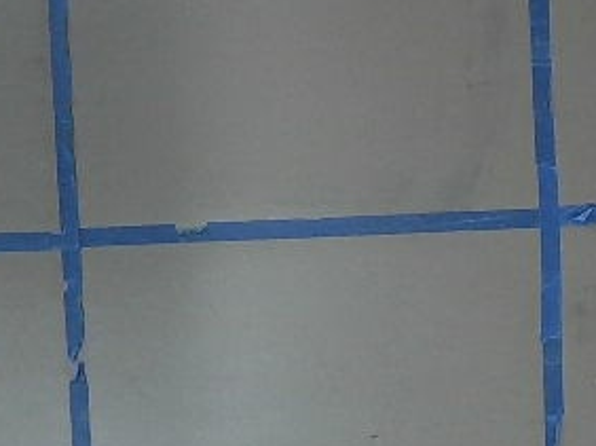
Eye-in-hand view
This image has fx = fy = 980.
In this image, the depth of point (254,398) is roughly 0.51 m.
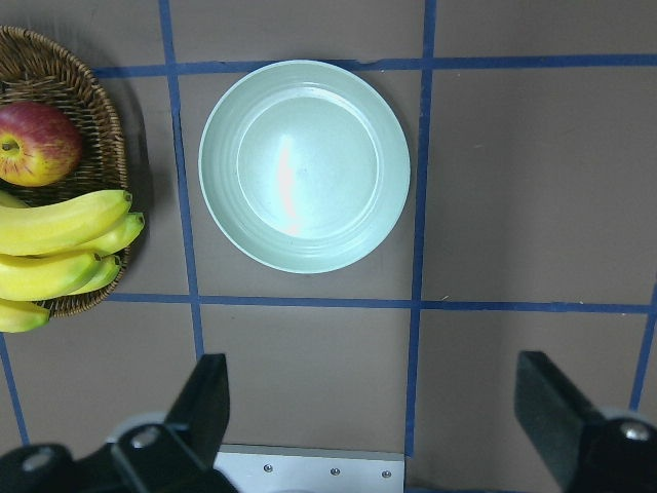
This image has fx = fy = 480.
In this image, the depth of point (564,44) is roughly 0.42 m.
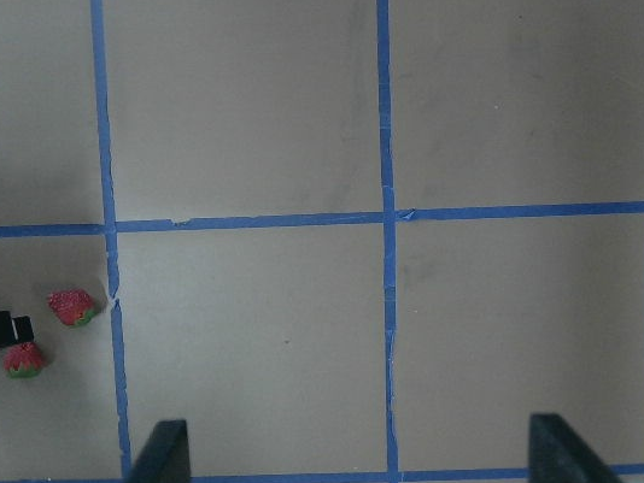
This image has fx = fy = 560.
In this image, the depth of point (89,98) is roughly 0.47 m.
